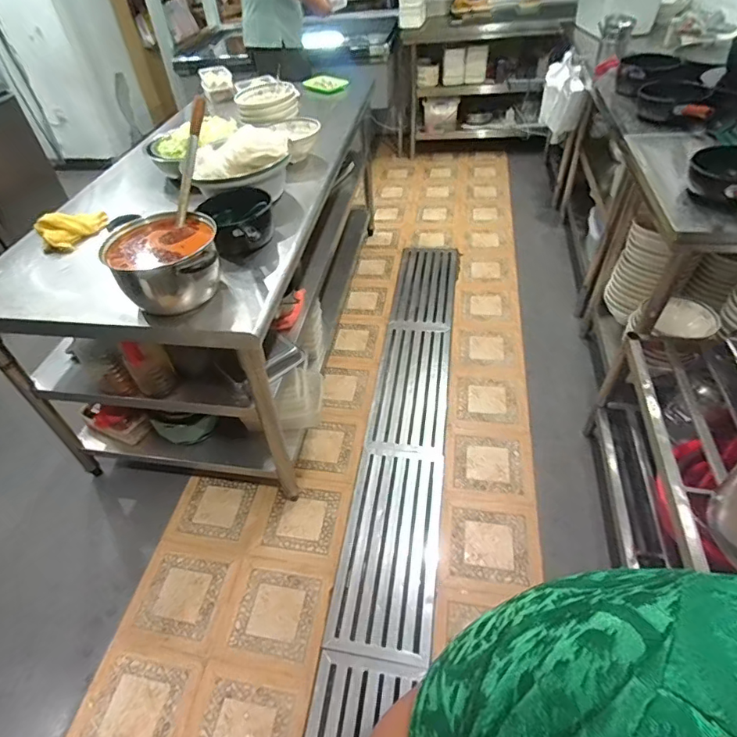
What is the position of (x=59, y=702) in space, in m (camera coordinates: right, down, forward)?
(-0.812, 0.878, 1.148)

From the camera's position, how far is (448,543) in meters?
1.411

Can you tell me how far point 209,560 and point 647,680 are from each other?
1457 mm

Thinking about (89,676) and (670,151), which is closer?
(89,676)

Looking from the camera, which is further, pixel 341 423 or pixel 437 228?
pixel 437 228

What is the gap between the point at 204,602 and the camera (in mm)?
1305

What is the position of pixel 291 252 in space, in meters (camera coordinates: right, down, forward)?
(-0.200, -0.295, 1.206)

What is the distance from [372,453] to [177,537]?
70.2 centimetres

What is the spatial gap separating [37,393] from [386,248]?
1758 mm

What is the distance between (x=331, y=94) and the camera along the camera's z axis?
2082 millimetres

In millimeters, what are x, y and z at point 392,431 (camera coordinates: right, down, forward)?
(84, 233, 1724)

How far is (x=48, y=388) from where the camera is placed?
1.325 meters

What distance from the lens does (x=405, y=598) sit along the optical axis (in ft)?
4.302

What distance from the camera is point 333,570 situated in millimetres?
1374

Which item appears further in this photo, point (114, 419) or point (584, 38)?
point (584, 38)

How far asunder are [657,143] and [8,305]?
1.850 meters

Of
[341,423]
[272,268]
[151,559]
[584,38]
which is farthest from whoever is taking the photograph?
[584,38]

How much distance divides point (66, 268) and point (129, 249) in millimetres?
404

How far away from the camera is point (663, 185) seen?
1316 millimetres

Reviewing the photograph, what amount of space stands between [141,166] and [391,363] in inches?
45.33

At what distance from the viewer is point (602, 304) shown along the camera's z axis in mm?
1819

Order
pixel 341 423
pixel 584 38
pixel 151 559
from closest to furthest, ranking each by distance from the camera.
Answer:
pixel 151 559 → pixel 341 423 → pixel 584 38

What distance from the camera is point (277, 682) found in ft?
3.805
